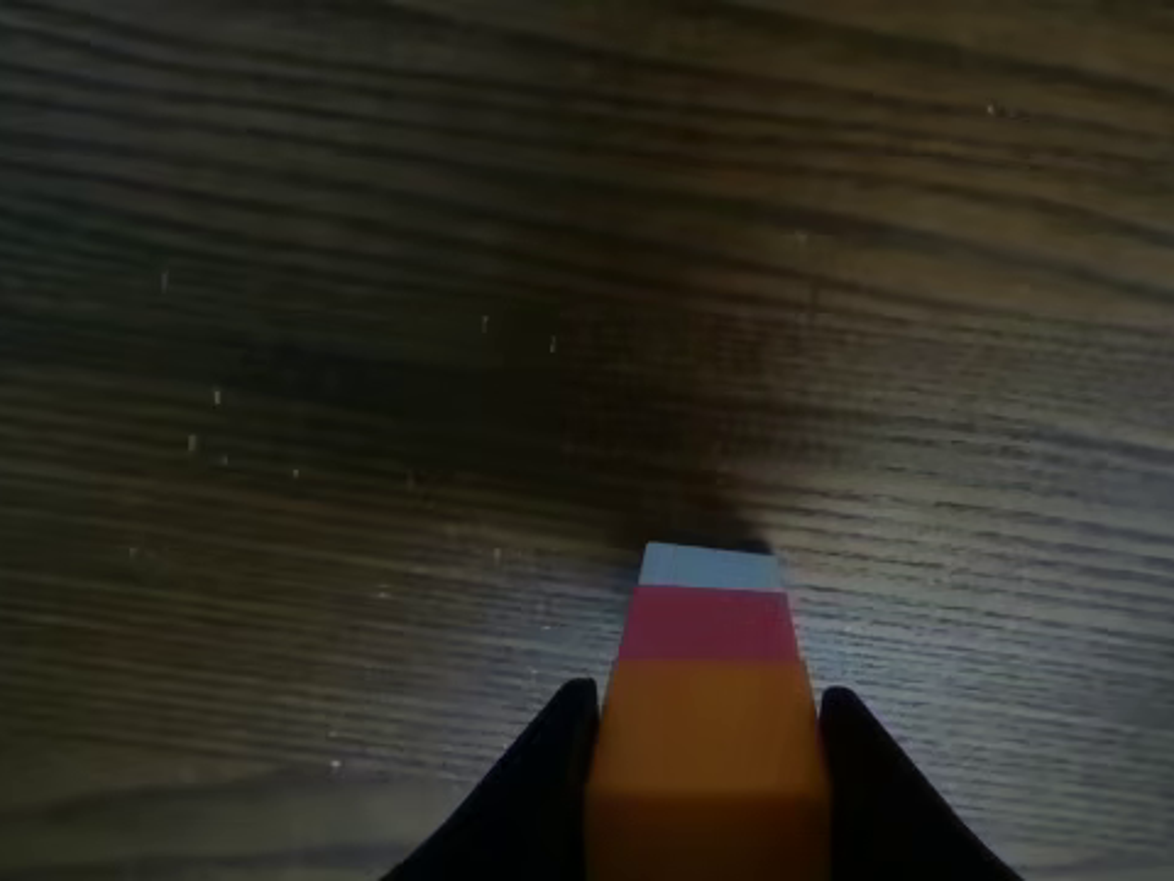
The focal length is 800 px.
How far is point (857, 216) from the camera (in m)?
0.142
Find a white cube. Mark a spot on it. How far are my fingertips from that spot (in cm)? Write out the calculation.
Where the fingertips would meet: pixel (701, 736), depth ≈ 9.6 cm
White cube: pixel (712, 568), depth ≈ 14.8 cm
Forward = object depth - fingertip depth = 14.8 - 9.6 = 5.2 cm
Right of the fingertips ≈ 0.2 cm
Down from the fingertips ≈ -1.2 cm
Total distance = √(forward² + right² + down²) = √(5.2² + 0.2² + (-1.2)²) = 5.3 cm
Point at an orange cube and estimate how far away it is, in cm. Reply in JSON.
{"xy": [698, 781], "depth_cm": 8.2}
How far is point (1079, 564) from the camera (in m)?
0.157
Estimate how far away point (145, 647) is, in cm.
16.4
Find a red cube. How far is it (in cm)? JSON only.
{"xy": [712, 627], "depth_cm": 12.2}
